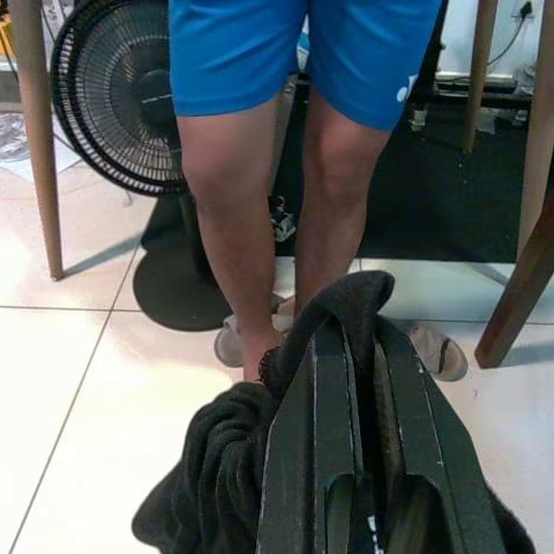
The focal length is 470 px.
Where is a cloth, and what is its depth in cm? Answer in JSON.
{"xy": [233, 46], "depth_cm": 48.7}
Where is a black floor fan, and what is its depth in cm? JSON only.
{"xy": [111, 52], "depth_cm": 71.7}
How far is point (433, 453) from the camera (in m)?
0.07
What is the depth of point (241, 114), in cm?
52.7
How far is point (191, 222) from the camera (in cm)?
93.7
